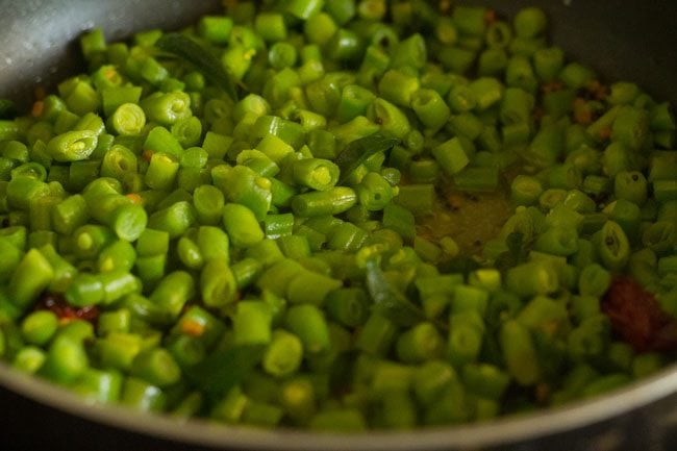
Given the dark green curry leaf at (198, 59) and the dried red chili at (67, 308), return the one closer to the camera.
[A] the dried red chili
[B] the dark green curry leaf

[A] the dried red chili

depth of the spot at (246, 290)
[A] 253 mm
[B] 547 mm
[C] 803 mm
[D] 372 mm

[D] 372 mm

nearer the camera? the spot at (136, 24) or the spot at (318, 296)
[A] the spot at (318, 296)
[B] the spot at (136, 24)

[A] the spot at (318, 296)

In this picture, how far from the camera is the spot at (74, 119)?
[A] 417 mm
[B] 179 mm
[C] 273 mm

[A] 417 mm

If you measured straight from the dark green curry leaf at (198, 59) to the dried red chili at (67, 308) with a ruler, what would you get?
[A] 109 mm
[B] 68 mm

[A] 109 mm

